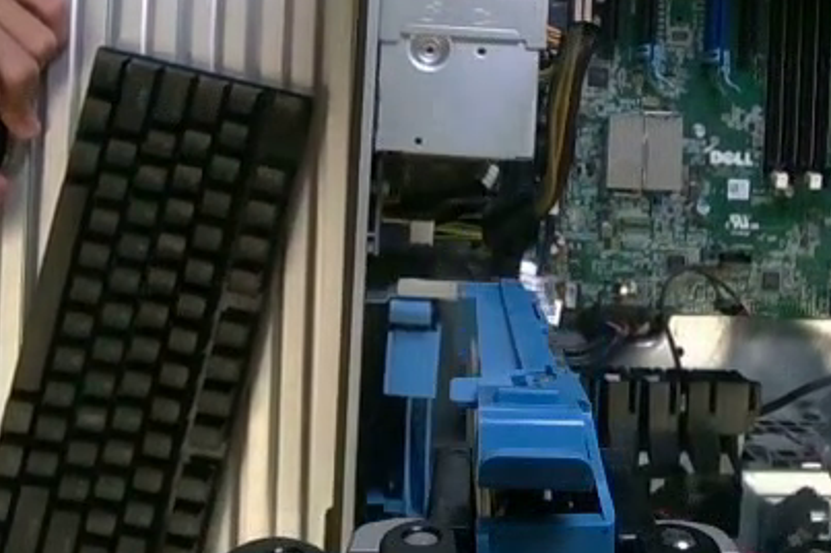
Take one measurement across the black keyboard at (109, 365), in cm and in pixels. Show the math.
Physical size ≈ 12.3 cm
Endpoints: (23, 343), (242, 400)
Apparent size = √((242 − 23)² + (400 − 343)²) = 226 px
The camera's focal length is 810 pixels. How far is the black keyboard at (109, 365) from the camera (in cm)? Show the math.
Distance from the camera = focal length × physical size ÷ apparent size = 810 × 12.3 ÷ 226 = 44.1 cm
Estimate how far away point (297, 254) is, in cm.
47.3
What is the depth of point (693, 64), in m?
0.48
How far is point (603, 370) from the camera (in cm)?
41.9
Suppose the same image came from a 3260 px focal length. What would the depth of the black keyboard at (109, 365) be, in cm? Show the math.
Distance from the camera = focal length × physical size ÷ apparent size = 3260 × 12.3 ÷ 226 = 177.4 cm
